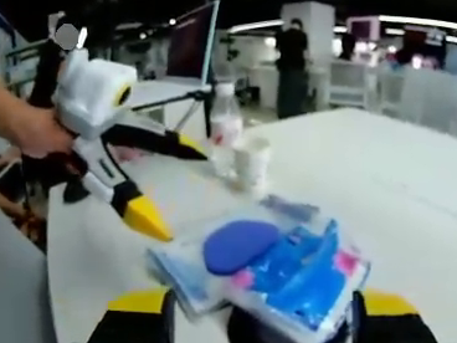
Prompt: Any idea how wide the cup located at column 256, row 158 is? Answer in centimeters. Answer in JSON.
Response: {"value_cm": 5.6}

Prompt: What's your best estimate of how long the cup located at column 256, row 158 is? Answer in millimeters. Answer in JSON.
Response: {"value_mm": 101}

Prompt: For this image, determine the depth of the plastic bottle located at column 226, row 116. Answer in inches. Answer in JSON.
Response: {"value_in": 18.7}

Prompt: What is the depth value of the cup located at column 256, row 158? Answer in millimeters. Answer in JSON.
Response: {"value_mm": 425}

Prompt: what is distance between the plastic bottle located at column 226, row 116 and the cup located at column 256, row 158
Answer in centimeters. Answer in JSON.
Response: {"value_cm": 11.1}

